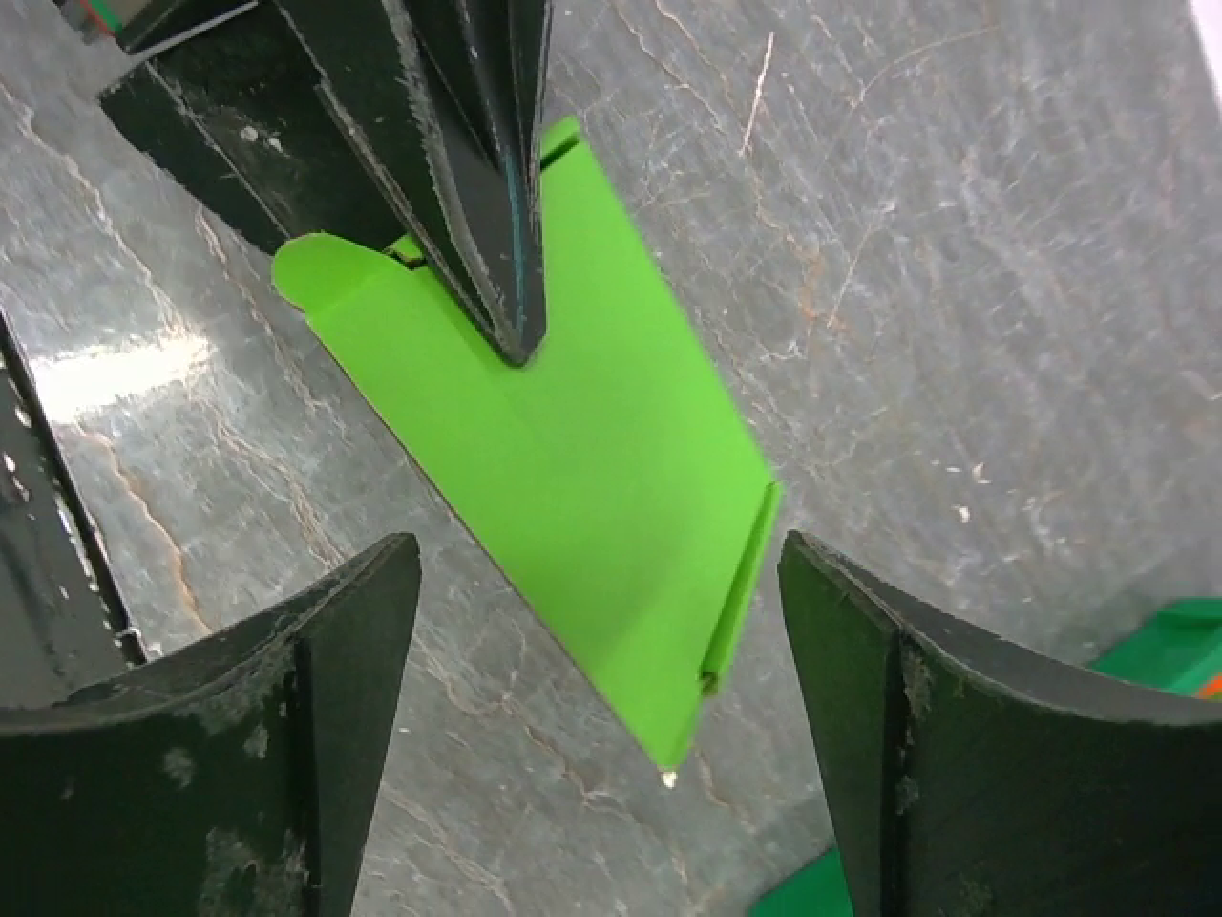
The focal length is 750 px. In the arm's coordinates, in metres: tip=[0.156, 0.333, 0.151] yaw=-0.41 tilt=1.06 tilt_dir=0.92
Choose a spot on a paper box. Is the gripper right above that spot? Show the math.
Paper box: at (552, 449)
Where the gripper would land: (563, 551)
Offset right in the picture ~ -0.004 m
Offset up in the picture ~ 0.022 m
Picture right, in the arm's axes = (cos(yaw), sin(yaw)) = (cos(-0.41), sin(-0.41)) = (0.917, -0.399)
Picture up, in the arm's axes = (-sin(yaw), cos(yaw)) = (0.399, 0.917)
Move = offset right * picture right + offset up * picture up = -0.004 * (0.917, -0.399) + 0.022 * (0.399, 0.917) = (0.005, 0.022) m
New position = tip + move = (0.156, 0.333) + (0.005, 0.022) = (0.161, 0.355) m
Distance to move = sqrt(0.005**2 + 0.022**2) = 0.023 m
Lined up (within 0.02 m)? 0.023 >= 0.02, so no
